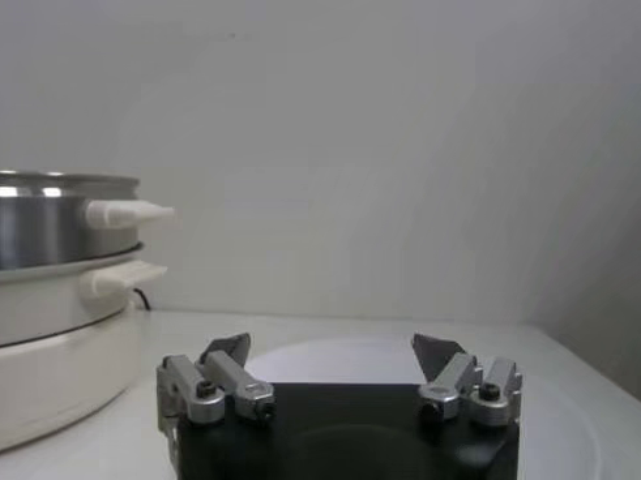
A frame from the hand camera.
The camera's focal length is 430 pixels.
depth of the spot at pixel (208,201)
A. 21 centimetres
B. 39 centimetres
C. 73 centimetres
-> C
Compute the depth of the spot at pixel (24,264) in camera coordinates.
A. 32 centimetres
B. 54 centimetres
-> A
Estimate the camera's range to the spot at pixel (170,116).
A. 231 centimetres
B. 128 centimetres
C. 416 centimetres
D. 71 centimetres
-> D
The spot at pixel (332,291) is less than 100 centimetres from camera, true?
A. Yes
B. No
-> A
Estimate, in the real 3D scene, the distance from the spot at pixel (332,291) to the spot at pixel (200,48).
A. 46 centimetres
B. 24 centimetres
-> A
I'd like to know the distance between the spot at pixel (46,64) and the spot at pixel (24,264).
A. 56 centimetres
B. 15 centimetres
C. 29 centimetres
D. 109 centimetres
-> A
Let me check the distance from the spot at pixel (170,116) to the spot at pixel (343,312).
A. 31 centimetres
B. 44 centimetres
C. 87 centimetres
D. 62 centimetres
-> B
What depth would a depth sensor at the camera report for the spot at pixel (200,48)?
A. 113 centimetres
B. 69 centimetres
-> B
